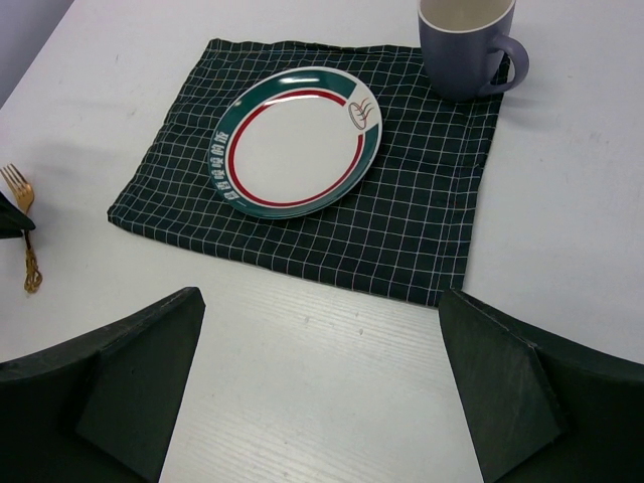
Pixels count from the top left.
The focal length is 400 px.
From the camera's view, to sweep the purple mug away from the gripper, do you sweep to the left?
Answer: no
Looking at a transparency of this image from the side where it reads correctly, is the purple mug to the right or left?
Answer: right
